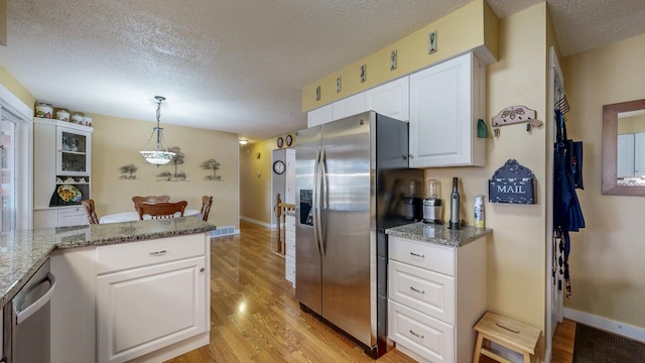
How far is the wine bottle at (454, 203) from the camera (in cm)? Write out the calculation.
Edges: (455, 177), (454, 229)
Physical size ≈ 39.0 cm
Size in pixels = sqrt((455 - 454)^2 + (229 - 177)^2) = 52 px
Focal length ≈ 260 px
Depth = focal length * physical size / size in pixels = 260 * 39.0 / 52 = 195.0 cm
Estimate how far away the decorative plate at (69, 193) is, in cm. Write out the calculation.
Edges: (58, 193), (81, 193)
Physical size ≈ 35.8 cm
Size in pixels = 81 - 58 = 23 px
Depth = focal length * physical size / size in pixels = 260 * 35.8 / 23 = 404.7 cm
